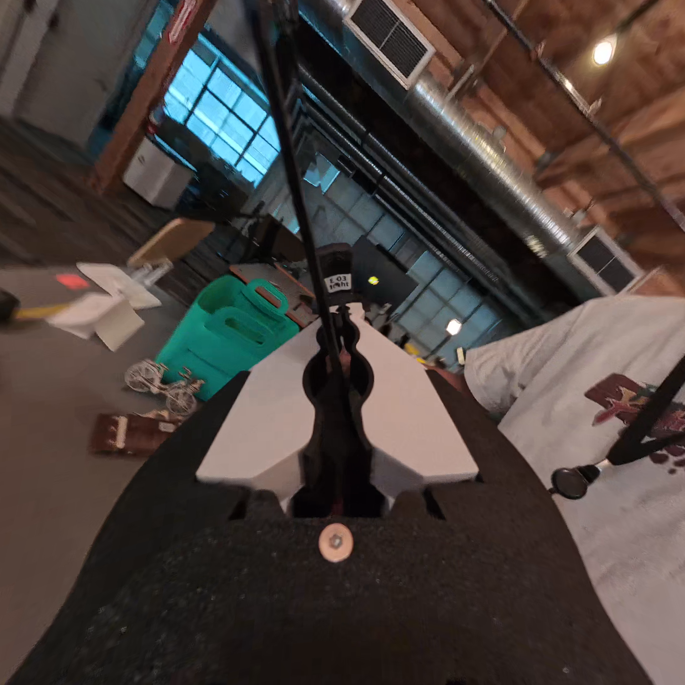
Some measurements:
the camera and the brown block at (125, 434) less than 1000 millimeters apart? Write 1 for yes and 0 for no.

1

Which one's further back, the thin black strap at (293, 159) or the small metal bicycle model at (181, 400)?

the small metal bicycle model

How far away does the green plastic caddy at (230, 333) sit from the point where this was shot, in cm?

77.2 centimeters

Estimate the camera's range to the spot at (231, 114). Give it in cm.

457.3 centimeters

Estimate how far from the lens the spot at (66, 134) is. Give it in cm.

396.6 centimeters

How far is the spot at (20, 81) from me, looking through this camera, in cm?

315.7 centimeters

